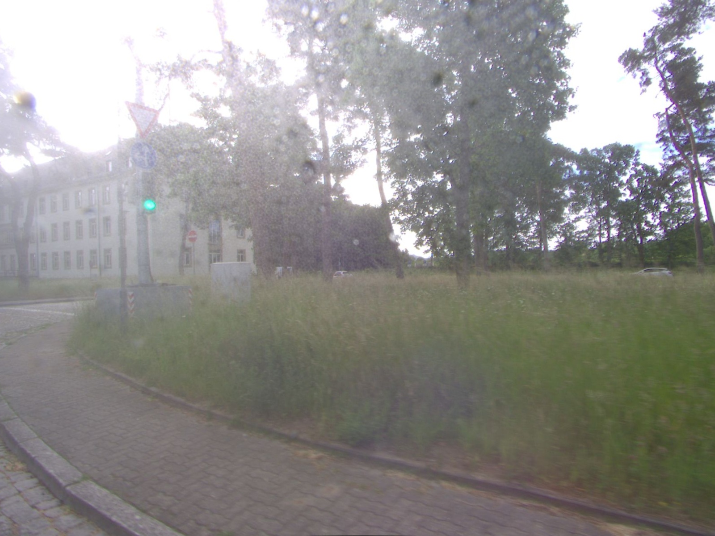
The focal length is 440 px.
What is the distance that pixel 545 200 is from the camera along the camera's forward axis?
4181cm

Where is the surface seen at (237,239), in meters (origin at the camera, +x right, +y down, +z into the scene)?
(-15.32, -3.48, 56.09)

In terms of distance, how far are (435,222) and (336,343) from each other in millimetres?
15819

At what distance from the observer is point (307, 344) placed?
494 centimetres

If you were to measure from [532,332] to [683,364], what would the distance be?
1447 mm

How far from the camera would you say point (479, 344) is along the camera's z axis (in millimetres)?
3991

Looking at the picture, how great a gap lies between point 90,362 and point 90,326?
2251 mm

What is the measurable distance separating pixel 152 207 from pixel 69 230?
55970 mm

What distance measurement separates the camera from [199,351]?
5844mm

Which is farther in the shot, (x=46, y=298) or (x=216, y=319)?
(x=46, y=298)

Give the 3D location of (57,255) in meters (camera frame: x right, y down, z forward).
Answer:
(-38.48, -1.55, 56.64)

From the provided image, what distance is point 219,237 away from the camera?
53.6 meters

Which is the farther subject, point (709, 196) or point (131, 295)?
point (709, 196)

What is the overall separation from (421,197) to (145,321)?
1341 cm

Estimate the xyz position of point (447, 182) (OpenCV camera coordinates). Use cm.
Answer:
(412, -376, 2015)

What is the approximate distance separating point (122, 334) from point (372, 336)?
17.1 ft

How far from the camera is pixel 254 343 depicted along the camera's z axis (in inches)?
189

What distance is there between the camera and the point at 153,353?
19.1 ft

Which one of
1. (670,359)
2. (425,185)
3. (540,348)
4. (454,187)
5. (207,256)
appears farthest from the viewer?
(207,256)

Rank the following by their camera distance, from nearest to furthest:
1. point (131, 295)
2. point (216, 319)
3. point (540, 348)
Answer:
point (540, 348) < point (216, 319) < point (131, 295)

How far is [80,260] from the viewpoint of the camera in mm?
53862

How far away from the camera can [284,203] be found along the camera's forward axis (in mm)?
22707

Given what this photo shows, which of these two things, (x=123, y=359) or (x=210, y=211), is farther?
(x=210, y=211)
